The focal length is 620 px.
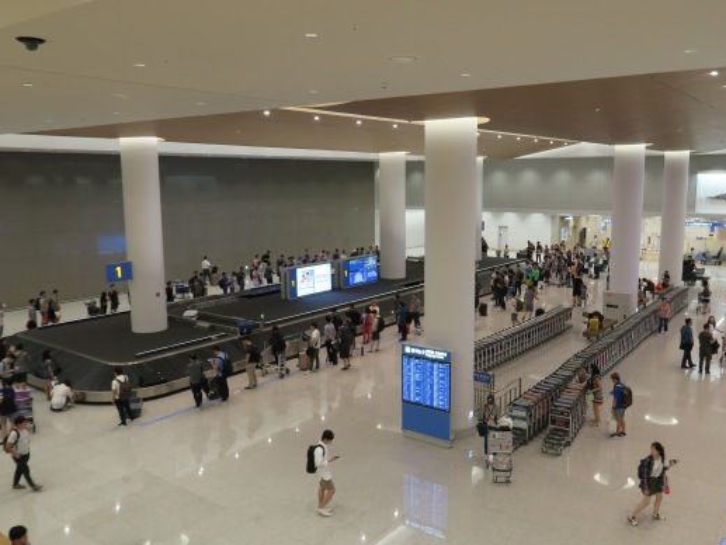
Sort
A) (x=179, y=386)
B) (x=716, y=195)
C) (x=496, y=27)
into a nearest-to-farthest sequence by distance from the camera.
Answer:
(x=496, y=27)
(x=179, y=386)
(x=716, y=195)

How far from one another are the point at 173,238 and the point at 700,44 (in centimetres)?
2742

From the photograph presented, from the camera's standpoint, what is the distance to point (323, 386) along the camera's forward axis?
15.2 metres

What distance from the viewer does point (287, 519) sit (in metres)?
8.97

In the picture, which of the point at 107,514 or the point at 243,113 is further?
the point at 243,113

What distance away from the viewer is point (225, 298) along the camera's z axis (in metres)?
24.1

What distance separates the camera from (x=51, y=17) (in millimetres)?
4356

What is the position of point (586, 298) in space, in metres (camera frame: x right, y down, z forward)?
(9.21, 1.07, 25.33)

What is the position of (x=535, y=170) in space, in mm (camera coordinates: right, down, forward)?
(11554, -6802, 41232)

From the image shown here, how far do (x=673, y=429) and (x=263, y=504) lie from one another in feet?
26.3

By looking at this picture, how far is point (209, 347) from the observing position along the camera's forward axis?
17100 millimetres

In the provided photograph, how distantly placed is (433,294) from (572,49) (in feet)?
23.6

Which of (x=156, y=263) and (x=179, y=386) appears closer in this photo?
(x=179, y=386)

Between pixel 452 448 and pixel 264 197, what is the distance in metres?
24.6

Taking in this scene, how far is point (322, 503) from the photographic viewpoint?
9.01m

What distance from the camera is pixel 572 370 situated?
13578mm

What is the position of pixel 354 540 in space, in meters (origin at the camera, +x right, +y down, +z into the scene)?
(-0.11, 3.57, 8.35)

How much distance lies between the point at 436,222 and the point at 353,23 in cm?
761

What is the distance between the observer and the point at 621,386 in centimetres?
1148

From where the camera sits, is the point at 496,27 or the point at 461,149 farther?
the point at 461,149

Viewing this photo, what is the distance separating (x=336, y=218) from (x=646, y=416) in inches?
1094

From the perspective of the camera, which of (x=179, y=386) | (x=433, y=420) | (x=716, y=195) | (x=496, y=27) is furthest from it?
(x=716, y=195)

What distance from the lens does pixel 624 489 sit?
31.4ft
